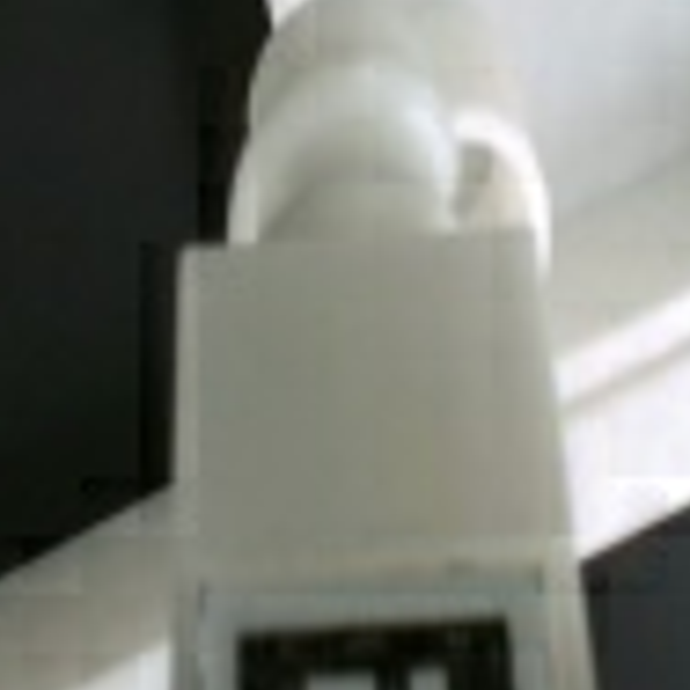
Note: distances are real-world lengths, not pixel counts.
Quick check: how far is the point at x=510, y=121 from the point at x=671, y=686? -> 121 millimeters
Note to self: check how much farther the point at x=671, y=686 is from the camera than the point at x=678, y=297. -> 69 millimeters
Is the camera closer to the point at x=510, y=121 than to the point at x=69, y=546? -> yep
